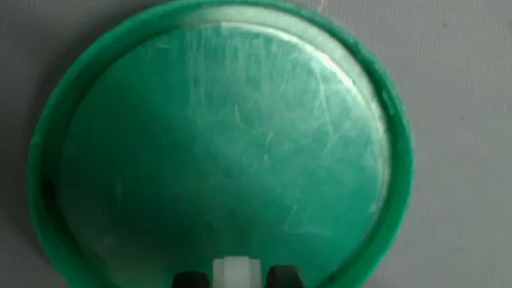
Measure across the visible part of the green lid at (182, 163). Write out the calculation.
Physical size ≈ 8.8 cm
Opposite edges: (29, 181), (411, 137)
Apparent size = √((411 - 29)² + (181 - 137)²) = 385 px
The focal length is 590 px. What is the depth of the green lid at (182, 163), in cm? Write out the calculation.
Depth = focal length · physical size / apparent size = 590 · 8.8 / 385 = 13.5 cm
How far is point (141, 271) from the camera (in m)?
0.147
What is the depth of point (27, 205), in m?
0.140
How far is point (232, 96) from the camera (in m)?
0.131
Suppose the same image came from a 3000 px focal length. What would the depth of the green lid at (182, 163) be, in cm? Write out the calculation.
Depth = focal length · physical size / apparent size = 3000 · 8.8 / 385 = 68.6 cm
